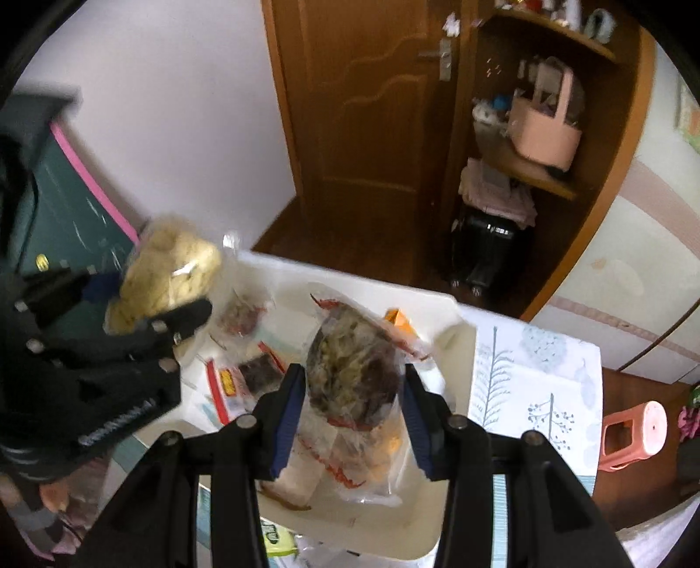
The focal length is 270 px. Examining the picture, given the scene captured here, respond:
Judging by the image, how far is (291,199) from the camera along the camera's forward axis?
1.466 m

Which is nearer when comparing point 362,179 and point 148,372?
point 148,372

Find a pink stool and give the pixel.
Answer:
[635,431]

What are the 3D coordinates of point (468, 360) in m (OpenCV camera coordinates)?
(0.106, 0.053, 0.219)

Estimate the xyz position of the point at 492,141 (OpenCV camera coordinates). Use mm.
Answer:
(406, -455, 585)

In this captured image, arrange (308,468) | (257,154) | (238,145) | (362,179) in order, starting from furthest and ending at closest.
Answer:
(362,179), (257,154), (238,145), (308,468)

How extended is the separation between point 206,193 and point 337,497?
104.0 cm

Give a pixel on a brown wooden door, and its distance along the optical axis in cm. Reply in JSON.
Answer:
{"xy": [372, 101], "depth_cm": 92.7}

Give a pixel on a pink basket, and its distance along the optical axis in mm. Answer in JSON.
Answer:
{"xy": [545, 131], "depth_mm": 431}

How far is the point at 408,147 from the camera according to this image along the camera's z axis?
1071 millimetres

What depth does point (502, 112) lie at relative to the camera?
66.3cm

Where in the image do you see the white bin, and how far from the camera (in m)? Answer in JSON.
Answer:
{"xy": [455, 337], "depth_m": 0.268}

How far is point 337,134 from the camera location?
3.688 feet

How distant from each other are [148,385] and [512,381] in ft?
1.119

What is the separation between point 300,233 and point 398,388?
1380mm

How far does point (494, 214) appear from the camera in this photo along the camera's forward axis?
0.793 m

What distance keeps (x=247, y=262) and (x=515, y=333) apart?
1.155 ft

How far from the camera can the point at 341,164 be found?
1.267 m

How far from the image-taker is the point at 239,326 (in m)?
0.313

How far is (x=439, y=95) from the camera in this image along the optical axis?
0.808 meters

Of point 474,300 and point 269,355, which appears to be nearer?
point 269,355
